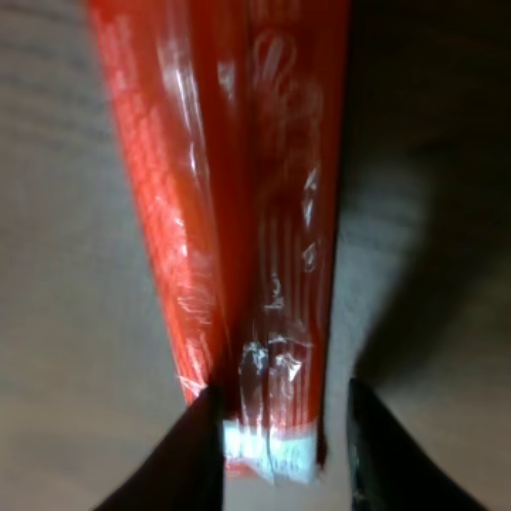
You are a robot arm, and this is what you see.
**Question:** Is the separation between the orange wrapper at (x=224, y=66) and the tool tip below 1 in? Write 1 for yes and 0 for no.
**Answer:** 0

